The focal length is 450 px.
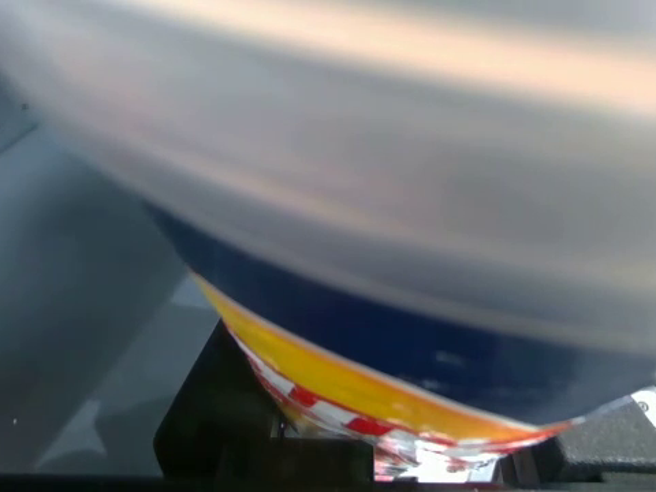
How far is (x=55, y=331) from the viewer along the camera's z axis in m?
0.219

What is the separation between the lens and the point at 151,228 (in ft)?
0.866

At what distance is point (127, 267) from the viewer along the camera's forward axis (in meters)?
0.247

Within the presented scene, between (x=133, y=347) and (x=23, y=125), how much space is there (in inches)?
6.15

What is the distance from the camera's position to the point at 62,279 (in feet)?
0.770

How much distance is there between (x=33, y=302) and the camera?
0.738ft

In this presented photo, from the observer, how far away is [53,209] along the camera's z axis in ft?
0.837

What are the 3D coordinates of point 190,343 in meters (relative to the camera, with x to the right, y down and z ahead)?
(-0.069, 0.050, 0.228)

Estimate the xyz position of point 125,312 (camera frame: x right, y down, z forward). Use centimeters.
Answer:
(-10.3, 3.4, 23.1)

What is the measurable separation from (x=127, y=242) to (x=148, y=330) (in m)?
0.056

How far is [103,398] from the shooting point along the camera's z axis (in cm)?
20.6

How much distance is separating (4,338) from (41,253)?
48 mm

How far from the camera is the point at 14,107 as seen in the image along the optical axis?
264 millimetres

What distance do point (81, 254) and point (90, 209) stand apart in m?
0.030

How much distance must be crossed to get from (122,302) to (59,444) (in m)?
0.070

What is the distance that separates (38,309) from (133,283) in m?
0.044

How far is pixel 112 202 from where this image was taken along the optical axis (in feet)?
0.879

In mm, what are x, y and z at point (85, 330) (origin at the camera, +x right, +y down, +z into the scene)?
(-119, 41, 222)
